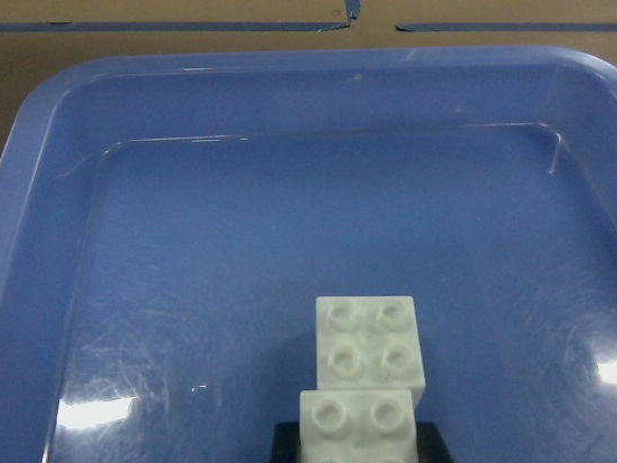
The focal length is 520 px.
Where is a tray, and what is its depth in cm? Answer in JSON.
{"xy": [179, 200], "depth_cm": 22.0}
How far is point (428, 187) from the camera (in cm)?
22.9
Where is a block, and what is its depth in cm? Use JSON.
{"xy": [358, 433], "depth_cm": 13.7}
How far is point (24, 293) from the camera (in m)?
0.17
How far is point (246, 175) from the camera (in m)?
0.23
